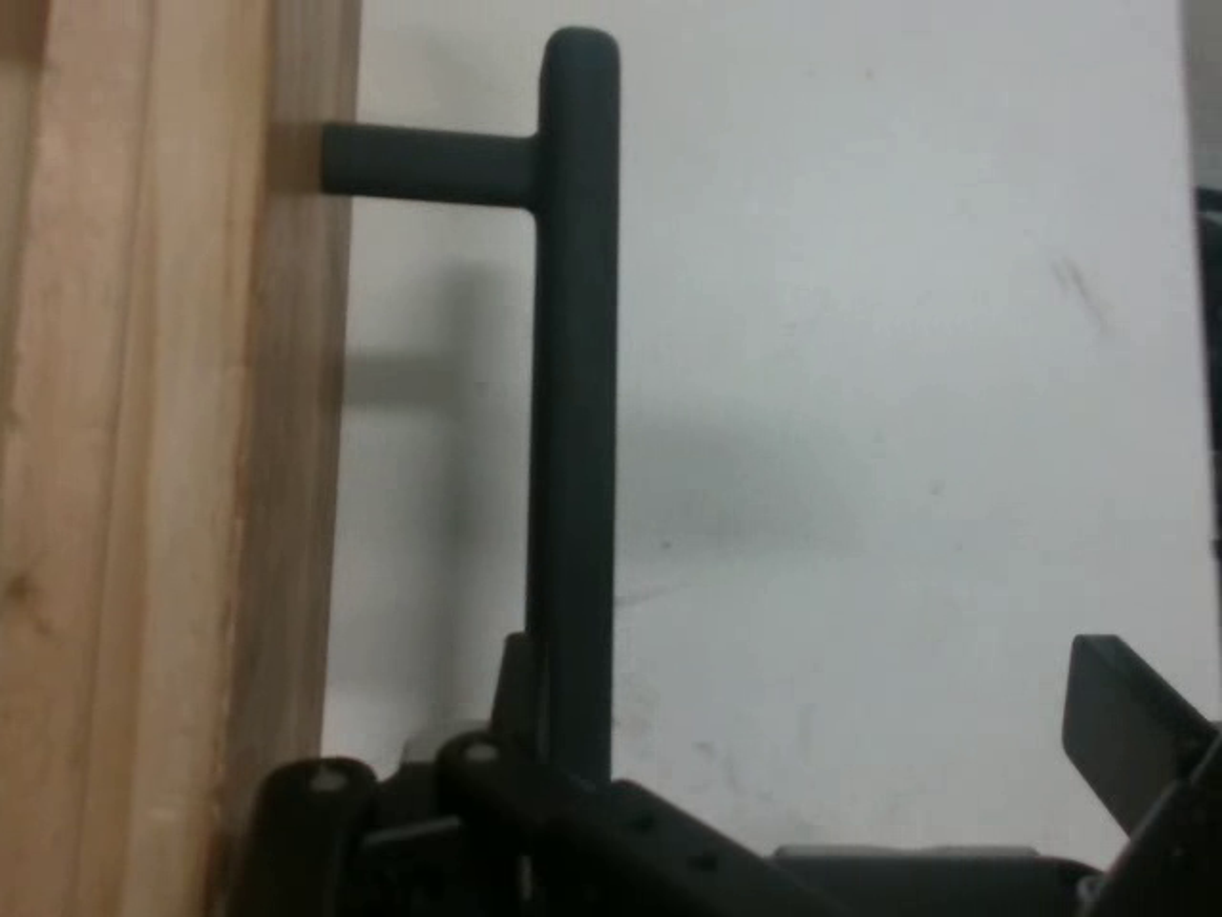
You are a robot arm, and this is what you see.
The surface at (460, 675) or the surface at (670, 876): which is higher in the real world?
The surface at (670, 876).

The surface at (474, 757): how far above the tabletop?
14.6 cm.

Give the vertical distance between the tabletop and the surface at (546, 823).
16.0 cm.

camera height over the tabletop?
27.7 cm.

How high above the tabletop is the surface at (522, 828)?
15.7 cm.

